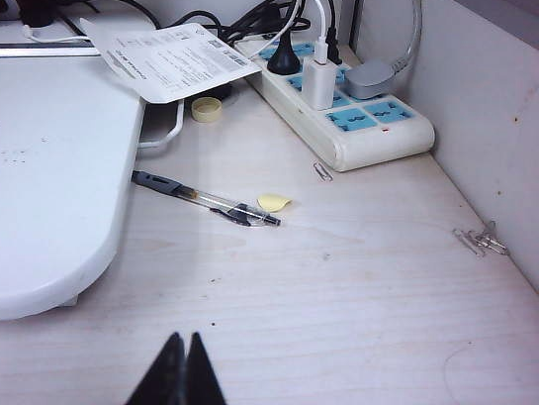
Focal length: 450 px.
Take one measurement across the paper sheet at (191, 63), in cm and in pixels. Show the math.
Physical size ≈ 16.7 cm
Endpoints: (104, 60), (259, 66)
Apparent size = √((259 - 104)² + (66 - 60)²) = 155 px
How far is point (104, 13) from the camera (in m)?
0.58
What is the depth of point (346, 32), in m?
0.63
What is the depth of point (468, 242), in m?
0.33
